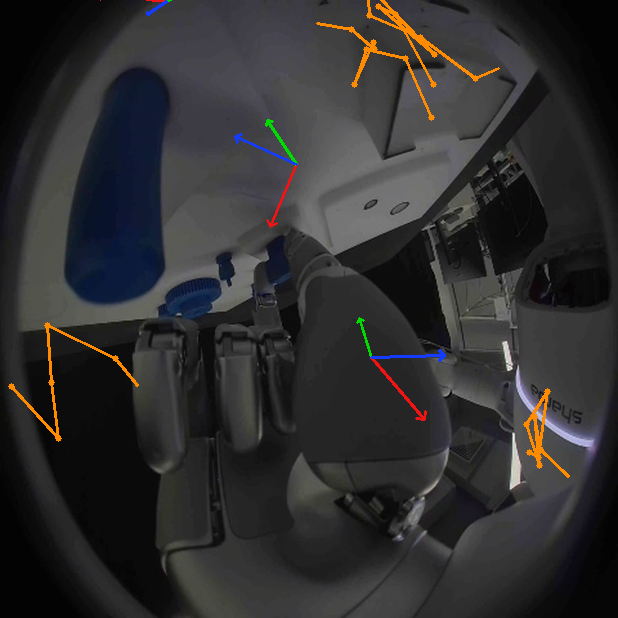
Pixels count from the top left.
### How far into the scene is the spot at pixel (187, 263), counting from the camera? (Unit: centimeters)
12

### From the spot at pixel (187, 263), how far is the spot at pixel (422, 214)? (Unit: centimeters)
31

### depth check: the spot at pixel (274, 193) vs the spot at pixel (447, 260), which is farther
spot at pixel (447, 260)

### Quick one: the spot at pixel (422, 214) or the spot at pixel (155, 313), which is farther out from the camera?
spot at pixel (422, 214)

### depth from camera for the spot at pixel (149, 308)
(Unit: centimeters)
15

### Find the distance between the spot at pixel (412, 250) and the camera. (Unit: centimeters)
124

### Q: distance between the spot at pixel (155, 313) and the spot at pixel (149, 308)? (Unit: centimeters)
2

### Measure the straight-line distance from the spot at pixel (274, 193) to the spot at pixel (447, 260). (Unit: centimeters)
163

